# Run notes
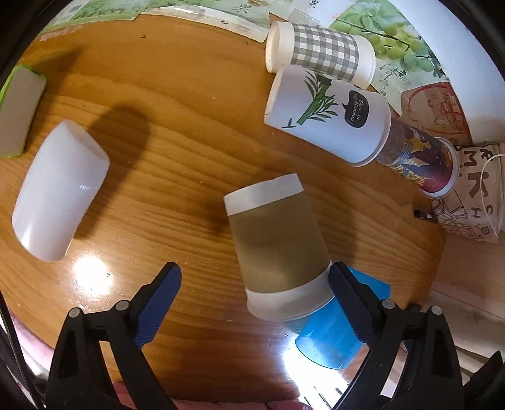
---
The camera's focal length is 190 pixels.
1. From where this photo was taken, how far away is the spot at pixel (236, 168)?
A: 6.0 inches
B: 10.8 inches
A
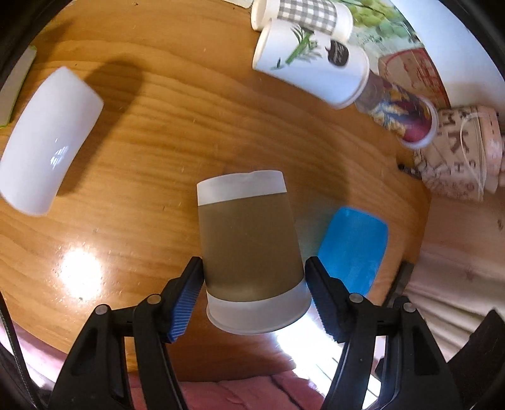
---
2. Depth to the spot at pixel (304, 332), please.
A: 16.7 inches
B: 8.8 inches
B
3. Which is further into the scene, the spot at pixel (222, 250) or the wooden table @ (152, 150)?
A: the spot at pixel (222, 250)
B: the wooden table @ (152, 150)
B
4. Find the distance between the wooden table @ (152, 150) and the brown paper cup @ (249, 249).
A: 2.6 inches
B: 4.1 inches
B
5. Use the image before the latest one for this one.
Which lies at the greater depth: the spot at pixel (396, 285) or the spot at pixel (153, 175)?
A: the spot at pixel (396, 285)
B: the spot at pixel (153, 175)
A
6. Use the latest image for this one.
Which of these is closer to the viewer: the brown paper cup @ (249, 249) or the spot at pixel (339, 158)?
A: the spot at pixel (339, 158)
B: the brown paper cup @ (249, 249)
B
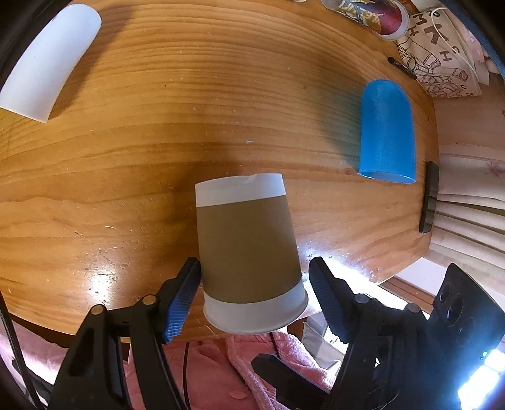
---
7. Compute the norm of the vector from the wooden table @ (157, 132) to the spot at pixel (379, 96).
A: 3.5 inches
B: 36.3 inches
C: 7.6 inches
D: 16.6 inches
C
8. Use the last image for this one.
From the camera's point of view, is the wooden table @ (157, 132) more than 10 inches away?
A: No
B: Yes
A
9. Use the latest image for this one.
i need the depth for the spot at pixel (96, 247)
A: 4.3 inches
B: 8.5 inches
A
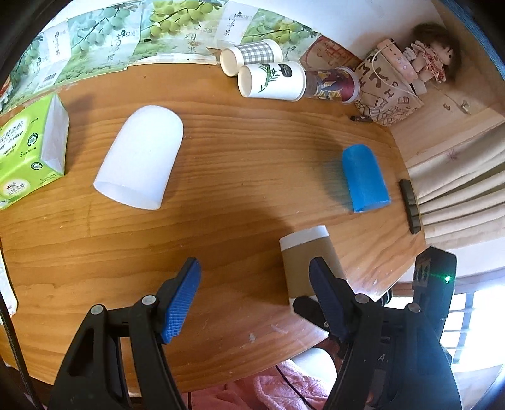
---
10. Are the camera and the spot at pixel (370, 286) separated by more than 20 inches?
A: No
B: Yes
A
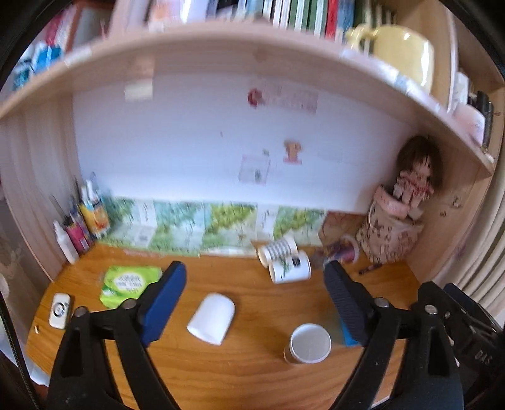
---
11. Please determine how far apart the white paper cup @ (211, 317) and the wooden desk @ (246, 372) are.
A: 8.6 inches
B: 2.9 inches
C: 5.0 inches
C
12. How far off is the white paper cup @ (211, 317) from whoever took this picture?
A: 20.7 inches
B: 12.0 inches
B
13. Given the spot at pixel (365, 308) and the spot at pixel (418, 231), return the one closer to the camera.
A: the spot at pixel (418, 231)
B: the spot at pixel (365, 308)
B
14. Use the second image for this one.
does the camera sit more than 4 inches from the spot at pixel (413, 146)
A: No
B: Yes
B
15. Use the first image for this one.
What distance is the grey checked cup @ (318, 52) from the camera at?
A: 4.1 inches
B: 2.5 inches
A
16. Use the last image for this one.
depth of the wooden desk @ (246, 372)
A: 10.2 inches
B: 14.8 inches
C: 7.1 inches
A
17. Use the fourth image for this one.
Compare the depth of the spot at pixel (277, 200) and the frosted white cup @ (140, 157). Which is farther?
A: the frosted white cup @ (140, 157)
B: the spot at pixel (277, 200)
B
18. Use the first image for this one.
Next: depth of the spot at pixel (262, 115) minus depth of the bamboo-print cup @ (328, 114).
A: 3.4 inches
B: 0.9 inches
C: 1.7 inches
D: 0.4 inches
C
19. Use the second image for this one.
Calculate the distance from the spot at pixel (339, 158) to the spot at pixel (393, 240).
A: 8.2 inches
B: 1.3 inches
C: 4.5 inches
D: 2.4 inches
A
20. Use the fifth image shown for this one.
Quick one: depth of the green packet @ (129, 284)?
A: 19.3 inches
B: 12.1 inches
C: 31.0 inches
B
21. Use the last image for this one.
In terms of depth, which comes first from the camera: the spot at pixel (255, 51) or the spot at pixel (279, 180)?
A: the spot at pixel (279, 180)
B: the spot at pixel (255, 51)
B
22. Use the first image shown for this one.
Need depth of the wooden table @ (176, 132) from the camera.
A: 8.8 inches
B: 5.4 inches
B
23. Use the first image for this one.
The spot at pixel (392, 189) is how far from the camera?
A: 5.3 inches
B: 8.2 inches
B
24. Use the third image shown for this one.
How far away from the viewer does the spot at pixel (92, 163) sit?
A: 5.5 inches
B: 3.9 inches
B
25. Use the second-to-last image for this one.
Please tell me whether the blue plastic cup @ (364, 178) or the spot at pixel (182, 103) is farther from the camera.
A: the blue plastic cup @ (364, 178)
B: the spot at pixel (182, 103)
A
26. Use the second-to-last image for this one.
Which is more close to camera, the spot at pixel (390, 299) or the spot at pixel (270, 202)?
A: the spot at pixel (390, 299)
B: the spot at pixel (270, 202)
B
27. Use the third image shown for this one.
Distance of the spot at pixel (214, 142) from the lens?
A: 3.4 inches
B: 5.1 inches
B
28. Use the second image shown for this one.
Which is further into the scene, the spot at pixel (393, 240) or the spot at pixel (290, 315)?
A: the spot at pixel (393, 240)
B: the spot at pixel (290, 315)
A
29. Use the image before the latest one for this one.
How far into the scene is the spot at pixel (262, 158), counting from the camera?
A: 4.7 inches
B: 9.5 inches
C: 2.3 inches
B
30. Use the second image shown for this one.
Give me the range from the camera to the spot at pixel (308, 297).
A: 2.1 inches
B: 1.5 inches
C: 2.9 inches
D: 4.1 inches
D
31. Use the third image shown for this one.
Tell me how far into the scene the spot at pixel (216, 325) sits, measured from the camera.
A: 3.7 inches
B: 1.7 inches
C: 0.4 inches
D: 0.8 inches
A
